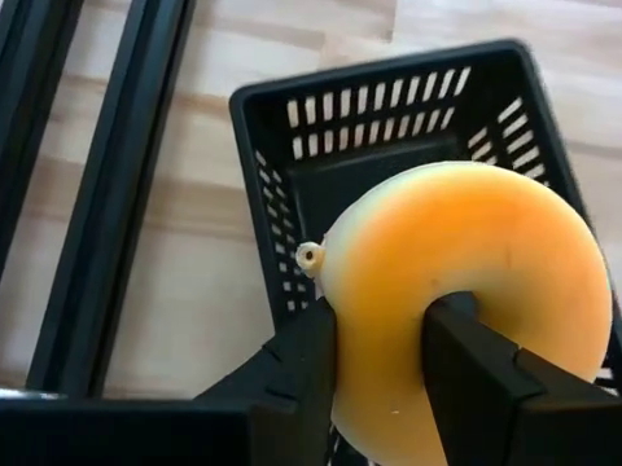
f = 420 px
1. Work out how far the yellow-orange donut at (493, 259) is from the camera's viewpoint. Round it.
9 centimetres
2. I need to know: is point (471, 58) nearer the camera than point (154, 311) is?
yes
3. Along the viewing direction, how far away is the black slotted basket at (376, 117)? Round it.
17 centimetres
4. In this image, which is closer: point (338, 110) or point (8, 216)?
point (338, 110)
